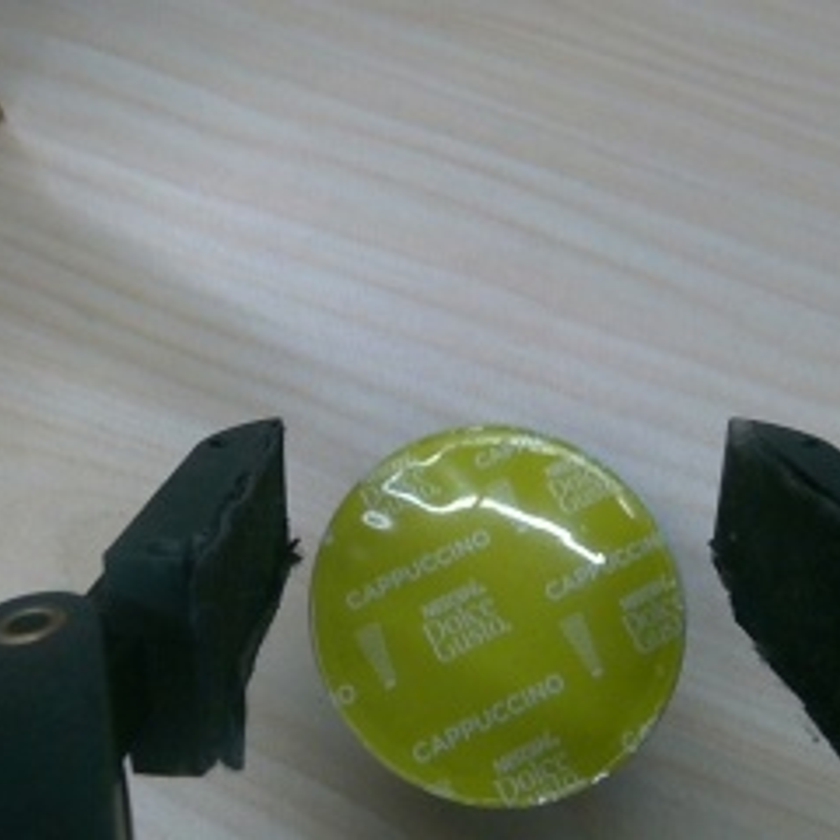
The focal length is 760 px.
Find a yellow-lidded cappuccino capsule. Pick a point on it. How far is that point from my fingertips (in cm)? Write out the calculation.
Where the fingertips would meet: pixel (496, 463), depth ≈ 11.2 cm
Yellow-lidded cappuccino capsule: pixel (495, 610), depth ≈ 10.4 cm
Ahead = object depth - fingertip depth = 10.4 - 11.2 = -0.8 cm
Right of the fingertips ≈ -0.1 cm
Down from the fingertips ≈ 2.0 cm
Distance = √(ahead² + right² + down²) = √((-0.8)² + (-0.1)² + 2.0²) = 2.2 cm
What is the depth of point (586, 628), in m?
0.104
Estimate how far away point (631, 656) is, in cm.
10.3
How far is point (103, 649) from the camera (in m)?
0.061
